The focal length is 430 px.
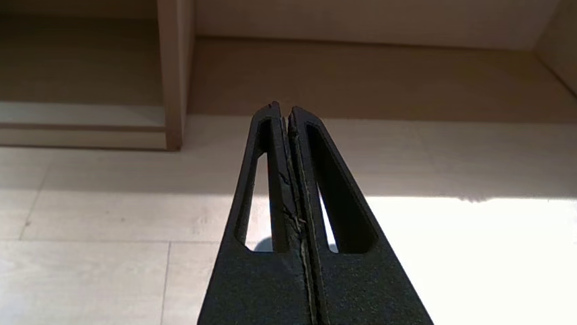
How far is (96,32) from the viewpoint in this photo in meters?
1.161

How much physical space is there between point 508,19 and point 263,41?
2.626ft

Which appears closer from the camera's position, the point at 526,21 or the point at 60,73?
the point at 60,73

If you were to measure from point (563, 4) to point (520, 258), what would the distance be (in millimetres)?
922

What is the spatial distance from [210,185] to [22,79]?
538 millimetres

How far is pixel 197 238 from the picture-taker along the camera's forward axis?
858mm

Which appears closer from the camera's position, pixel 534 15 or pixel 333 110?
pixel 333 110

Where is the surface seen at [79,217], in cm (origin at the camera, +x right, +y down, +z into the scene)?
(-42.2, 11.1, 84.8)

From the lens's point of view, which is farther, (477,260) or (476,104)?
(476,104)

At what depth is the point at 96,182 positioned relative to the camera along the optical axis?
36.00 inches

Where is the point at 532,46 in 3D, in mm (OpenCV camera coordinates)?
(833, -400, 1527)

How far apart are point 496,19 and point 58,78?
133.7cm

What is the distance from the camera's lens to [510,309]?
0.850 m

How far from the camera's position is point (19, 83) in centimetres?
98.5

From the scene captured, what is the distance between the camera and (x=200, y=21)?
1334 mm

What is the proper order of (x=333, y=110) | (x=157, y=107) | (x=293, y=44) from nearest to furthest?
1. (x=157, y=107)
2. (x=333, y=110)
3. (x=293, y=44)

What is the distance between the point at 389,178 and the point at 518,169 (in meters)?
0.342

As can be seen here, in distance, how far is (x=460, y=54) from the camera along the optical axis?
1.469 m

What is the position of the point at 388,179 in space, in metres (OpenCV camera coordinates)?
(0.228, 0.039, 1.034)

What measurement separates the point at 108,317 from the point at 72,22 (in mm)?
869

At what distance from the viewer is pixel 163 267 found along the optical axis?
2.639 feet

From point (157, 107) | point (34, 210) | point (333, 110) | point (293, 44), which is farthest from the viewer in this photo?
point (293, 44)

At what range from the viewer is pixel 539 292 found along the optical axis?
0.883 meters
